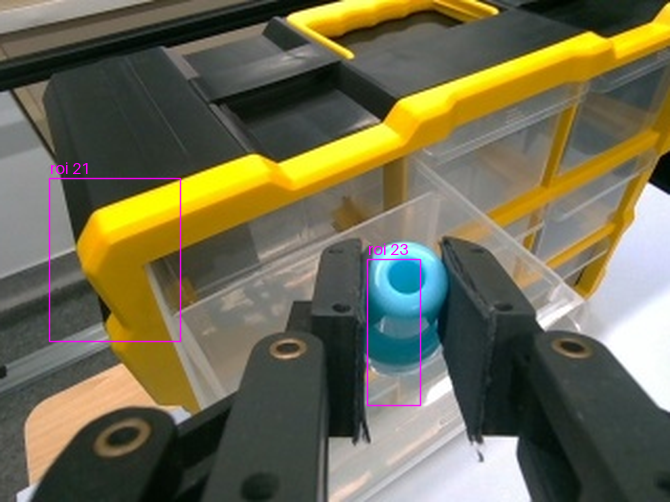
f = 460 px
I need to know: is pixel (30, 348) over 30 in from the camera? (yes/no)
Yes
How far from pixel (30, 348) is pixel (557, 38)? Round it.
Around 58 in
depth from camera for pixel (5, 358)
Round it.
Around 50 in
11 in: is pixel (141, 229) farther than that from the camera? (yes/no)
No
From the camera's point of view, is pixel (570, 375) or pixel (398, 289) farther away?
Pixel (398, 289)
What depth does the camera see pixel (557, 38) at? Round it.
Around 9 in
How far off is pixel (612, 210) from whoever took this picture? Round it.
Around 15 in
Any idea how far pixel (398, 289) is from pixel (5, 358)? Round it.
Around 59 in
